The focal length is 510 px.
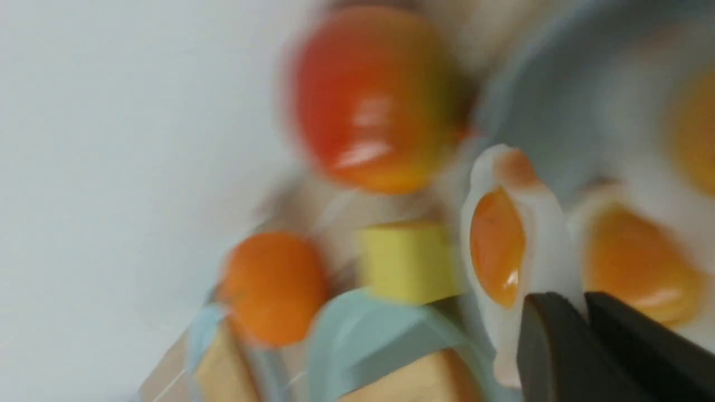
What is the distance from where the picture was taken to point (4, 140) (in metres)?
0.223

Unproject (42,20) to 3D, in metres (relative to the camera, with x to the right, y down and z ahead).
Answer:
(-0.116, -0.067, 0.179)

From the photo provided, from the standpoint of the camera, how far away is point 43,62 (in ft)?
0.640

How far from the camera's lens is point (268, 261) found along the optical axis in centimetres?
31.3

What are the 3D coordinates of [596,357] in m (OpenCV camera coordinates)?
(0.034, 0.022, 0.077)

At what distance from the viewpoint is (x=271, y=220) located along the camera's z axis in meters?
0.401

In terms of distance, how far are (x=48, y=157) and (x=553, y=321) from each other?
246 millimetres

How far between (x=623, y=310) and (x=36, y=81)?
0.724 ft

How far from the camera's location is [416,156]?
0.638 ft

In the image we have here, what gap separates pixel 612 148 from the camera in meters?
0.180

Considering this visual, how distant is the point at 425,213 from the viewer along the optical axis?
26.6 cm

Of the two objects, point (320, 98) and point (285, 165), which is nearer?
point (320, 98)

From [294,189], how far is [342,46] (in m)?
0.190

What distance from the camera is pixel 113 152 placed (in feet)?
0.851

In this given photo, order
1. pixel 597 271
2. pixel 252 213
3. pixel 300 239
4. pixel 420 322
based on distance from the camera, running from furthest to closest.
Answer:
pixel 252 213, pixel 300 239, pixel 420 322, pixel 597 271

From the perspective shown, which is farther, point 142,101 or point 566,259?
point 142,101

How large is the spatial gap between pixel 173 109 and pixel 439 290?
0.154m

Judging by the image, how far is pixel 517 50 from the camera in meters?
0.188

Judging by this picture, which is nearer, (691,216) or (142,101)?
(691,216)

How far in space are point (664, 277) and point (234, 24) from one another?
0.622 feet

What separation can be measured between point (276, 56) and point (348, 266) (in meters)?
0.143

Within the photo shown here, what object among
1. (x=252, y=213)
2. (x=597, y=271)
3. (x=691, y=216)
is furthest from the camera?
(x=252, y=213)

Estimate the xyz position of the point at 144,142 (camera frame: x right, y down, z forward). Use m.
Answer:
(-0.115, -0.035, 0.261)
